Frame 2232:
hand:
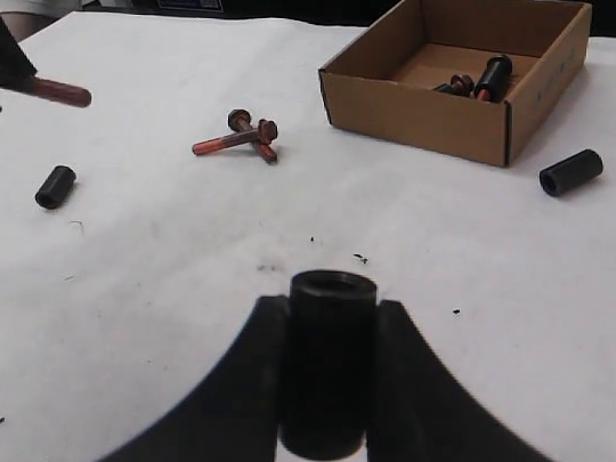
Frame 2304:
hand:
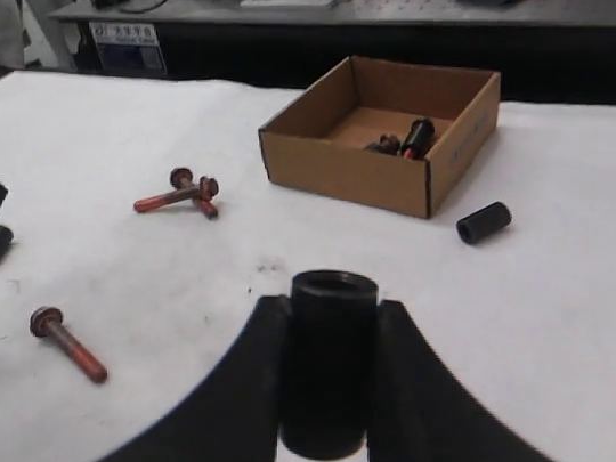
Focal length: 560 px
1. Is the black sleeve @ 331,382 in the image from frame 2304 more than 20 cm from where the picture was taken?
no
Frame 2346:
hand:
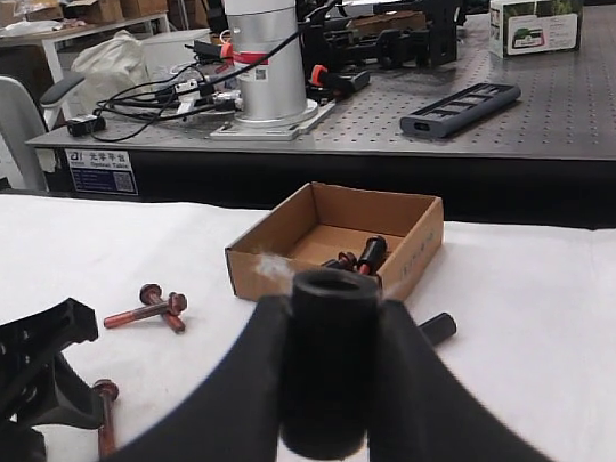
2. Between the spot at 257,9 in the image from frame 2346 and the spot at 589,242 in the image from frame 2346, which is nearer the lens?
spot at 589,242 in the image from frame 2346
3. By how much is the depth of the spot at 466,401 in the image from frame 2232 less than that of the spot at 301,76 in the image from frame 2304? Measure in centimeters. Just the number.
58.9
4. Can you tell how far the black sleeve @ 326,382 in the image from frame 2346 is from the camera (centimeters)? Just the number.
10.6
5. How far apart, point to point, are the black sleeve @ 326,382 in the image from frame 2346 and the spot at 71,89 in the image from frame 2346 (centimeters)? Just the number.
223.6
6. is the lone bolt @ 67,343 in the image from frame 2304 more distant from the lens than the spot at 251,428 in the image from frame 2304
yes
